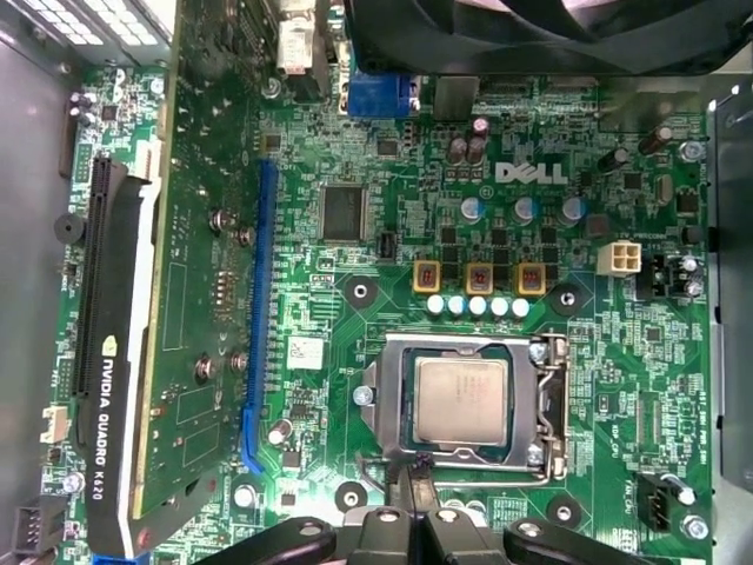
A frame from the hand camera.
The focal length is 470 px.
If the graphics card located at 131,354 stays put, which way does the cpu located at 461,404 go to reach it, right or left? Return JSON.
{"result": "left"}
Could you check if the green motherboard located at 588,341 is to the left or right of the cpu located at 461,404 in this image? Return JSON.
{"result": "right"}
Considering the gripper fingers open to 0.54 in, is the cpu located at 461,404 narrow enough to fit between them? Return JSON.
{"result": false}
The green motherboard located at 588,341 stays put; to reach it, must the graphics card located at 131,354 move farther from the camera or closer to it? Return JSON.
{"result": "farther"}
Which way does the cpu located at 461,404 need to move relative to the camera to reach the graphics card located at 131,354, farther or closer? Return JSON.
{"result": "closer"}
